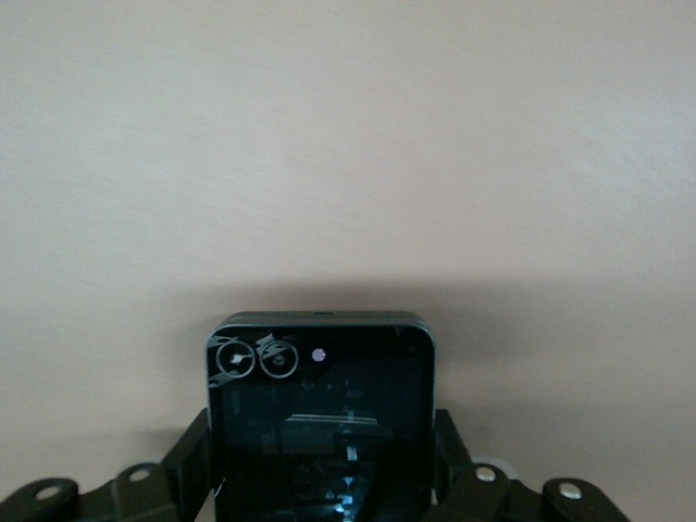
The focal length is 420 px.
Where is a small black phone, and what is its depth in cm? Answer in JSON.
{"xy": [320, 396], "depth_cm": 12.9}
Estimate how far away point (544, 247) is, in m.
0.159
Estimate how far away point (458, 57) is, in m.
0.151
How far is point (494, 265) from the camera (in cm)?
15.8
